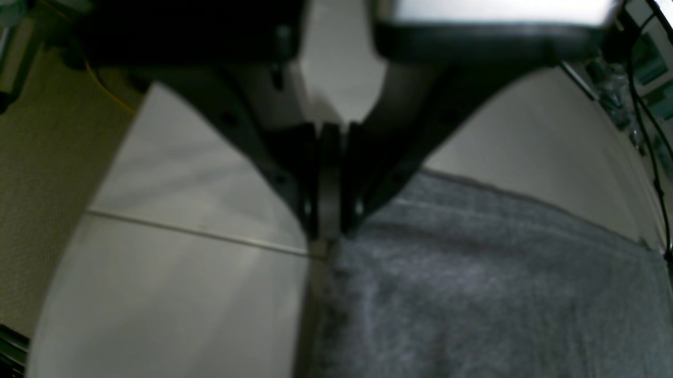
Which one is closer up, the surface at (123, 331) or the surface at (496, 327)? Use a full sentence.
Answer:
Between the surface at (123, 331) and the surface at (496, 327), the lens is nearest to the surface at (123, 331).
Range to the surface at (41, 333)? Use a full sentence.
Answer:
The surface at (41, 333) is at a depth of 6.6 centimeters.
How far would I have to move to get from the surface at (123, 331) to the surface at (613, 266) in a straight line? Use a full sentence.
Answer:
The surface at (123, 331) and the surface at (613, 266) sit about 35.4 centimeters from each other.
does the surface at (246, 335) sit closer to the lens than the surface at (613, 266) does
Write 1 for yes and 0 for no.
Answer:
1
